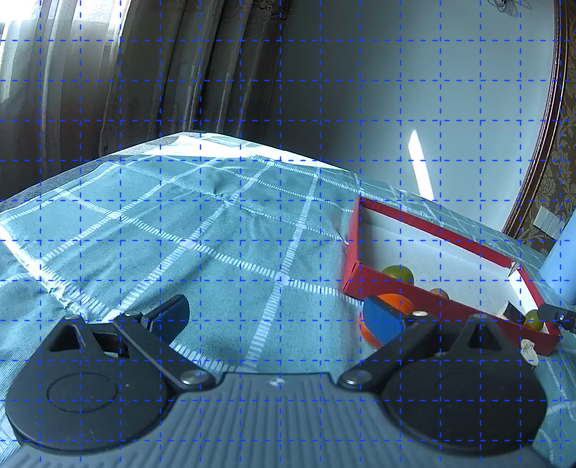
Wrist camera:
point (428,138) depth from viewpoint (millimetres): 1017
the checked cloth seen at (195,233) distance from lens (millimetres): 258
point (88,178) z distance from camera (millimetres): 292
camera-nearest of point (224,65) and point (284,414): point (284,414)
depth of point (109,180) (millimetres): 299
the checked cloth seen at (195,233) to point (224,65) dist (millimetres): 849
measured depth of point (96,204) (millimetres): 250
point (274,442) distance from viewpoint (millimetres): 41
